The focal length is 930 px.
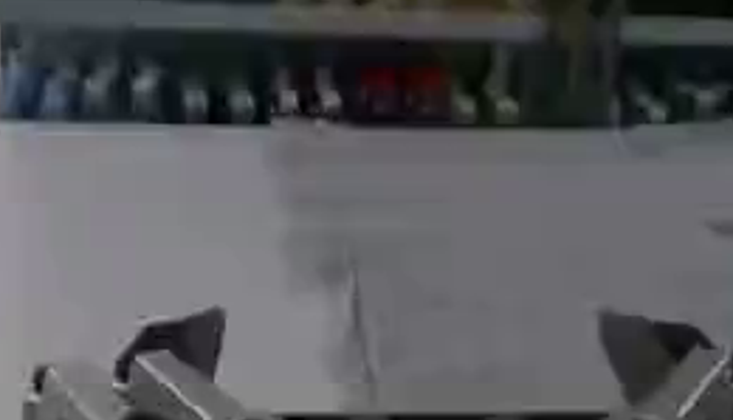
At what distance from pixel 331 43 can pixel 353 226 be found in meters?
1.10

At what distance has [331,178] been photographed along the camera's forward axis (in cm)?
61.7

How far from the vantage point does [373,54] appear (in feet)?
5.27

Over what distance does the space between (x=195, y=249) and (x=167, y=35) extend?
1145 mm

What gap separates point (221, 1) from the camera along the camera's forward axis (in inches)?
54.19

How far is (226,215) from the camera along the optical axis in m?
0.56

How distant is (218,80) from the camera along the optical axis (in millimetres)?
1515

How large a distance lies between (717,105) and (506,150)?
102.3 centimetres

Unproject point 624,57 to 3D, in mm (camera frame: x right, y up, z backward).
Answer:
(483, 287, -1726)

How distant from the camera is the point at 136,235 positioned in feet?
1.72

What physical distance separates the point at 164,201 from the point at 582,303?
253mm

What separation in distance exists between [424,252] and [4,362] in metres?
0.23

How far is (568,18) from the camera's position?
4.616ft

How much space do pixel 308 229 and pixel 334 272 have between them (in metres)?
0.05

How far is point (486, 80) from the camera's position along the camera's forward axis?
1.62m

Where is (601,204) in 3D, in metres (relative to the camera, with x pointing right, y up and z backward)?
(0.152, 0.005, -0.608)

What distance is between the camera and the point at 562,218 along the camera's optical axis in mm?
586

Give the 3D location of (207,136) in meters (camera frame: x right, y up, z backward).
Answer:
(-0.116, 0.054, -0.674)
